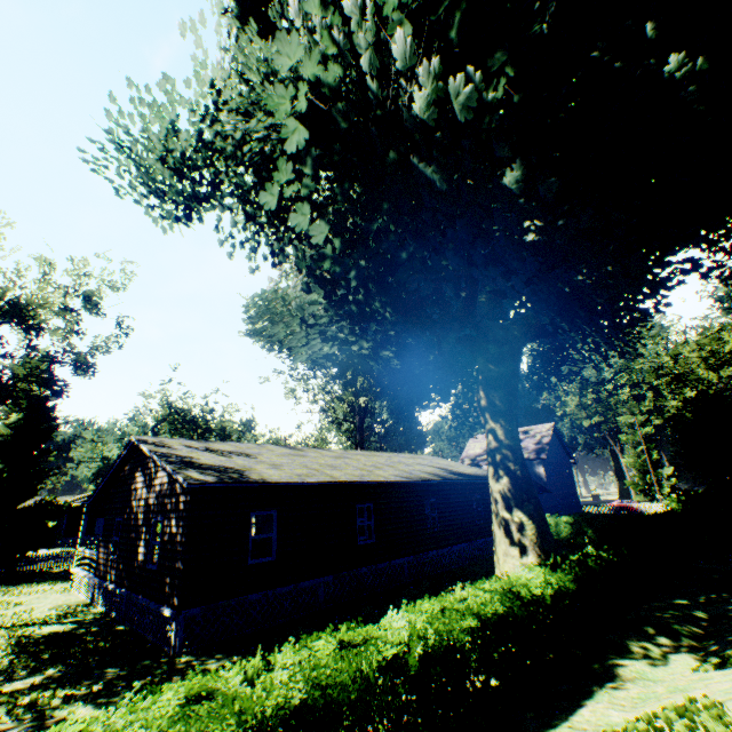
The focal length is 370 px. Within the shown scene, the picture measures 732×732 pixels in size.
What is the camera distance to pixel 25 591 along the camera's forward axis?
19.7 metres

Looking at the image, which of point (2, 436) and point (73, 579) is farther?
point (2, 436)

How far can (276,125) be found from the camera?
832 centimetres

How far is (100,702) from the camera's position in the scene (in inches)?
307

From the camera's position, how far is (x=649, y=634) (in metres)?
9.12

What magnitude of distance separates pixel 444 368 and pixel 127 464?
608 inches

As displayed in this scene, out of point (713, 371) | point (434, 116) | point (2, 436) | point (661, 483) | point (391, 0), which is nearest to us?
point (434, 116)

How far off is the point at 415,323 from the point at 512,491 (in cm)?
748

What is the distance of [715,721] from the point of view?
374cm

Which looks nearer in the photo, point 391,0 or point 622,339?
point 391,0

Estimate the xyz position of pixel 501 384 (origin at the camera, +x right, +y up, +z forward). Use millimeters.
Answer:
(5303, -738, 14320)

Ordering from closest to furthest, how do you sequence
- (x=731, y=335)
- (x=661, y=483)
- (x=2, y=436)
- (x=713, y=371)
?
(x=2, y=436), (x=731, y=335), (x=713, y=371), (x=661, y=483)

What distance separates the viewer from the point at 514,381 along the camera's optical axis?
47.8ft

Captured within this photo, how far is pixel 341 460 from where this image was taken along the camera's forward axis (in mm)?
18766

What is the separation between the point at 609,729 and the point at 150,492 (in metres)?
14.6

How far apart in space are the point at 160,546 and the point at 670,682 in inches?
534

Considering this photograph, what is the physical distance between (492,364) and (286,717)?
506 inches

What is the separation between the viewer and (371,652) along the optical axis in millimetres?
5273

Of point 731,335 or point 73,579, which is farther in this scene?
point 731,335

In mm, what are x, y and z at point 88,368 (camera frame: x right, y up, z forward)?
(-16553, -171, 21844)

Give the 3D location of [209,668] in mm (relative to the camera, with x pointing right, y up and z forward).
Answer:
(-3862, -7484, 9055)

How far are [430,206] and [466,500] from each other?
19639 mm

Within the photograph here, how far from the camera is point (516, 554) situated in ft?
40.1
